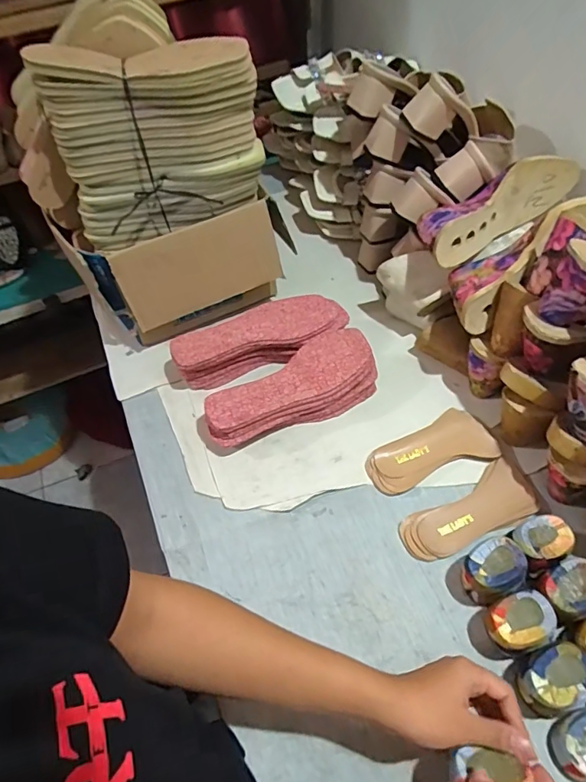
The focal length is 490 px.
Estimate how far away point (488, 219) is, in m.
0.613
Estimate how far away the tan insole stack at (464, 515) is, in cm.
58.8
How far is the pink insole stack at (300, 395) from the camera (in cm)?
67.6
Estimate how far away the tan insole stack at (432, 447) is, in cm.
63.3
